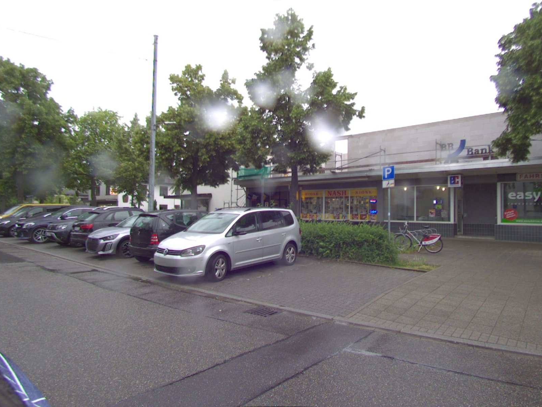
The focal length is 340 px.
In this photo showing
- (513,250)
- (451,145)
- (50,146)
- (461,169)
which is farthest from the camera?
(50,146)

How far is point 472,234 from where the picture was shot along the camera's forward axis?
18.8 m

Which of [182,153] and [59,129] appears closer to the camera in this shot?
[182,153]

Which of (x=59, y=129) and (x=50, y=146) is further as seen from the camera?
(x=50, y=146)

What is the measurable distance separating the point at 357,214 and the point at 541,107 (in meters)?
13.0

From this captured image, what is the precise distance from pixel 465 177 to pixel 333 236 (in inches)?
446

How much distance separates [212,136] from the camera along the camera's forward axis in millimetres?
20847

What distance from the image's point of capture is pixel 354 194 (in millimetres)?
22167

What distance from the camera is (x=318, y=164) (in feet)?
52.8

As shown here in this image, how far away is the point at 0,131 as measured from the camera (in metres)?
28.1

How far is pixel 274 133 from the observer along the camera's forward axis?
52.2ft

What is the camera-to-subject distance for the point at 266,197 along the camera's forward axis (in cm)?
2755

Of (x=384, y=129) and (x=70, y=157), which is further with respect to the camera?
(x=70, y=157)

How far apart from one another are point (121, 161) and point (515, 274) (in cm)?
3358

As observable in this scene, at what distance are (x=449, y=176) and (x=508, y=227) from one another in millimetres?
3648

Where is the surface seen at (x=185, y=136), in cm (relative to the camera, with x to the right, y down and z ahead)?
(-590, -451, 2364)

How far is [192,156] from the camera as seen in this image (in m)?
23.2

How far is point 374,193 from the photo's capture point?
69.8 feet

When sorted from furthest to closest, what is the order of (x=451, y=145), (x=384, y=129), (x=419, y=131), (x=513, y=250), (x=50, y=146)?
1. (x=50, y=146)
2. (x=384, y=129)
3. (x=419, y=131)
4. (x=451, y=145)
5. (x=513, y=250)

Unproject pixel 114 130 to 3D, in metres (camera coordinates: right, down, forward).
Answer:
(-16.20, -7.38, 35.36)

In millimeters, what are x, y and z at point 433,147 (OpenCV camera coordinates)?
(9066, -3037, 18571)

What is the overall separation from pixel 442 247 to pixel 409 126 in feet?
27.5

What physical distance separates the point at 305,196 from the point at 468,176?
35.3 ft
